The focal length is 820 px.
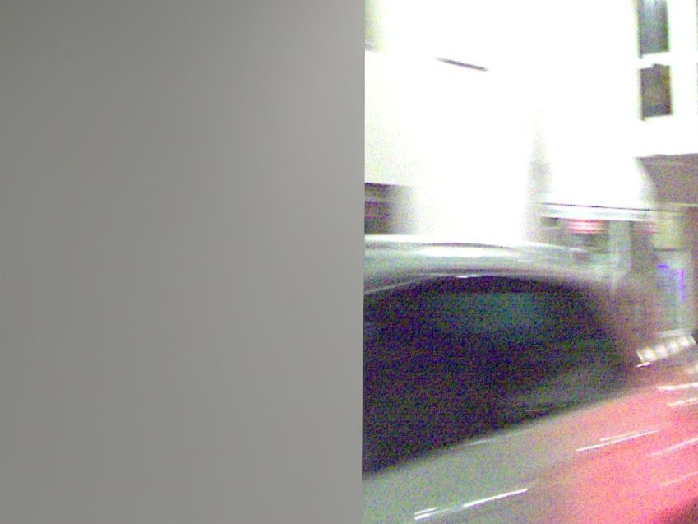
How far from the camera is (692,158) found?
40.0 feet

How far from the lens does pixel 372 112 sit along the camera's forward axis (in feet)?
27.1

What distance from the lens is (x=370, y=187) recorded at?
8372mm

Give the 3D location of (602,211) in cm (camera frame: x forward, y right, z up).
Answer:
(1071, 326, 62)

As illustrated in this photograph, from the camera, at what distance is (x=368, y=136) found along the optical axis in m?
8.19

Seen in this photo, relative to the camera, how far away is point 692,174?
40.0ft

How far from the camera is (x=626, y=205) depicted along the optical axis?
1109cm

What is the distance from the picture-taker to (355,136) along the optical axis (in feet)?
26.5

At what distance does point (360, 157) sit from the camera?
8.11 m

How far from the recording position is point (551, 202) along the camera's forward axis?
10054 millimetres
